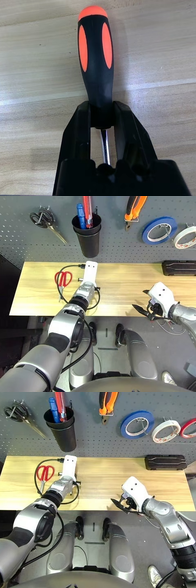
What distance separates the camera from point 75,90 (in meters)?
0.12

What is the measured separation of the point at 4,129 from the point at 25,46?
0.07 meters

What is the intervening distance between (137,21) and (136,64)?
0.03m

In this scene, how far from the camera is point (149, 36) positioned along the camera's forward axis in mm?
123

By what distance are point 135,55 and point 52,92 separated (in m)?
0.07

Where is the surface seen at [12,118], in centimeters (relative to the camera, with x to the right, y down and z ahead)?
(-6.9, 1.7, 12.7)

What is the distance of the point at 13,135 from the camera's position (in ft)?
0.41

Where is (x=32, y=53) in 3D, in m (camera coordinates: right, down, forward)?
(-0.053, -0.036, 0.129)

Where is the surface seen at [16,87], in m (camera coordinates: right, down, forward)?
(-0.066, -0.008, 0.128)

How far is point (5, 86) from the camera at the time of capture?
0.422 ft

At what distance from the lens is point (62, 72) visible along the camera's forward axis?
0.414ft

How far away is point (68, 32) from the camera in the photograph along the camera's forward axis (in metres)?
0.13

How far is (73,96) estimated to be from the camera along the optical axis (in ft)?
0.41

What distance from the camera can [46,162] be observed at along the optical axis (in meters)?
0.12

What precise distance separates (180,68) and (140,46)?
33 millimetres

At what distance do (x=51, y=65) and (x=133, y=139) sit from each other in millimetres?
86

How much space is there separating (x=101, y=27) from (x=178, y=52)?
0.196 ft

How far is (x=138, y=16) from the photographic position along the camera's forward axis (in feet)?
0.41
